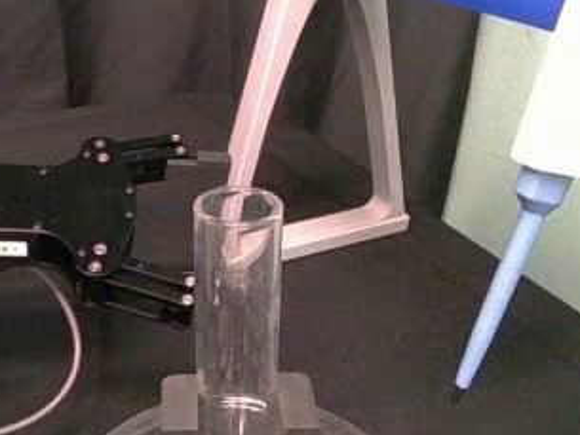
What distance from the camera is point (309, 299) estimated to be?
49.6 cm

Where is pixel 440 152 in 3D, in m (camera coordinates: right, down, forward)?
(0.186, -0.083, 0.976)

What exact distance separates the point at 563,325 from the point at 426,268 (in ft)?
0.30

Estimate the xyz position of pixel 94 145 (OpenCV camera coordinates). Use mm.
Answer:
(-98, -36, 366)

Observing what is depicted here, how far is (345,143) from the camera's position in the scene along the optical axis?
0.94 m

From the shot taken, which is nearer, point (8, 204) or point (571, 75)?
point (571, 75)

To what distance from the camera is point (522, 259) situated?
307 millimetres

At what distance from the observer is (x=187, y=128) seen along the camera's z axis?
73.8 centimetres

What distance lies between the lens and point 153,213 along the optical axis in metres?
0.57

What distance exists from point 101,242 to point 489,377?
0.782 ft

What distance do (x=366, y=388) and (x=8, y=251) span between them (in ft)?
0.69

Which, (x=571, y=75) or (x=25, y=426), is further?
(x=25, y=426)

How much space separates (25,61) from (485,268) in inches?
18.77

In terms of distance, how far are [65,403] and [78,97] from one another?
0.47 m

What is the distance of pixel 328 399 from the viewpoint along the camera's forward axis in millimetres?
417

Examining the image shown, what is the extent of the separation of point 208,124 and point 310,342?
1.151 feet

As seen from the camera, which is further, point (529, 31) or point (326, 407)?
point (529, 31)

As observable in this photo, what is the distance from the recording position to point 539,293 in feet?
1.71

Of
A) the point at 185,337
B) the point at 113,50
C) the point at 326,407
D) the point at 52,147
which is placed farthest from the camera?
the point at 113,50

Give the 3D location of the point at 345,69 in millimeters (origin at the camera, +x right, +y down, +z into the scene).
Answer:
(64, -178, 901)

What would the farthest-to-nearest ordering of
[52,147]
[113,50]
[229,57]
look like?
[229,57], [113,50], [52,147]

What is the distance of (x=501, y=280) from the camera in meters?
0.31

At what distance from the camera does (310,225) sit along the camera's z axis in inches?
21.88
